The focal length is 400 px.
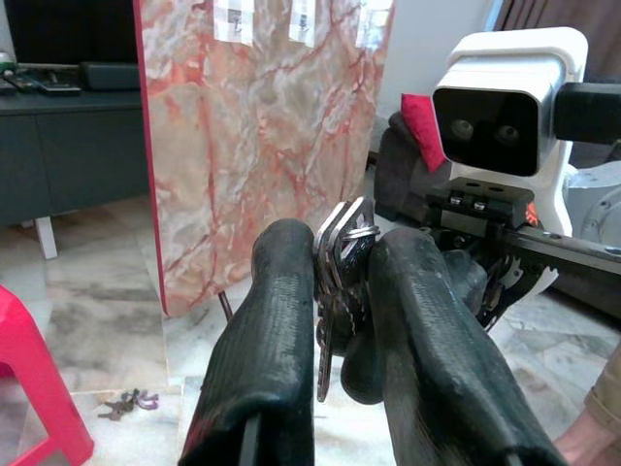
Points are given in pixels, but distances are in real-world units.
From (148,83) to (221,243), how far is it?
40.6 cm

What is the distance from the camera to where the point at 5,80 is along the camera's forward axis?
1.164m

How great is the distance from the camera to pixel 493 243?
152 millimetres

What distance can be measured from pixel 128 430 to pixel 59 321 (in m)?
0.439

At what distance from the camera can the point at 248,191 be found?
0.980 metres

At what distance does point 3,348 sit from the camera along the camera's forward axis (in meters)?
0.615

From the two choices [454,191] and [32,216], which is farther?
[32,216]

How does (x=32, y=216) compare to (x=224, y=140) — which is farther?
(x=32, y=216)

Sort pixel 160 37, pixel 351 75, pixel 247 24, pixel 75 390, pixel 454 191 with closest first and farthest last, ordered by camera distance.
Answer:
pixel 454 191
pixel 160 37
pixel 247 24
pixel 75 390
pixel 351 75

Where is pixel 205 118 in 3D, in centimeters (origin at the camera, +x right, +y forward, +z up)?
(-22.3, 80.3, 23.2)

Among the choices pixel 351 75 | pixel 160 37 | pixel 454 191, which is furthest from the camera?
pixel 351 75

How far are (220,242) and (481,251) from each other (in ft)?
2.820

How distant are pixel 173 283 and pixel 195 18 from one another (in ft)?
1.785

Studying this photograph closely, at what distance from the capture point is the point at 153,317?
3.953 feet

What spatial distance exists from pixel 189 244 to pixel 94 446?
0.492 metres

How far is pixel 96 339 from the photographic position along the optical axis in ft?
3.610

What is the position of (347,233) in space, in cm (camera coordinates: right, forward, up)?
(0.9, 10.9, -0.1)

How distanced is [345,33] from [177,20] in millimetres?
538

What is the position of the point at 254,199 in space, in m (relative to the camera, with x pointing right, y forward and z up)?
(-0.152, 1.010, 0.083)

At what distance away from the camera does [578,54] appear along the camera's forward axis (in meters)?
0.136

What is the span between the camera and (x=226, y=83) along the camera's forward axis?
0.816 metres

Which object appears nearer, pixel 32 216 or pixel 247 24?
pixel 247 24

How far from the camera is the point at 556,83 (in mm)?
136
